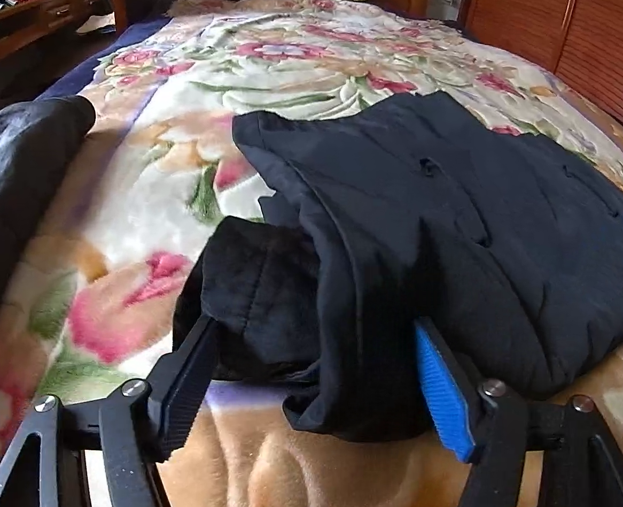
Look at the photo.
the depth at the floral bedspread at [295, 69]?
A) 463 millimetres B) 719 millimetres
A
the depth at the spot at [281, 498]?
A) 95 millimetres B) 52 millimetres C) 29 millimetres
A
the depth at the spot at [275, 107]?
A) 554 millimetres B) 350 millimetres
B
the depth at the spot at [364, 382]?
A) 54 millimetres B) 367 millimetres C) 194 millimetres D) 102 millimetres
D
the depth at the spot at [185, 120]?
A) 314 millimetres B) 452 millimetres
A
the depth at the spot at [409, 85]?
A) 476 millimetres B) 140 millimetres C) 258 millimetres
A
